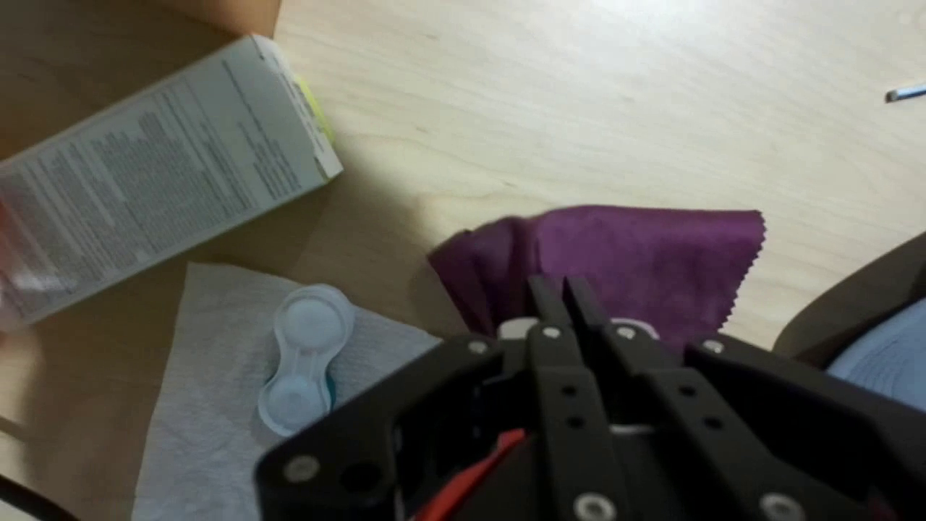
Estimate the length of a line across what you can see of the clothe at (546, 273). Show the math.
Physical span ≈ 12.3 cm
Opposite edges: (434, 269), (742, 280)
Apparent span = √((742 - 434)² + (280 - 269)²) = 308 px
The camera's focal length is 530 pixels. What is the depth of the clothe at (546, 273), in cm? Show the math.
Depth = focal length × physical span / apparent span = 530 × 12.3 / 308 = 21.2 cm
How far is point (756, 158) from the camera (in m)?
0.216
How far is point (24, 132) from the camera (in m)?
0.203
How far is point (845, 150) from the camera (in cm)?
21.6
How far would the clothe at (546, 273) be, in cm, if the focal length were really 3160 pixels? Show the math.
Depth = focal length × physical span / apparent span = 3160 × 12.3 / 308 = 126.2 cm
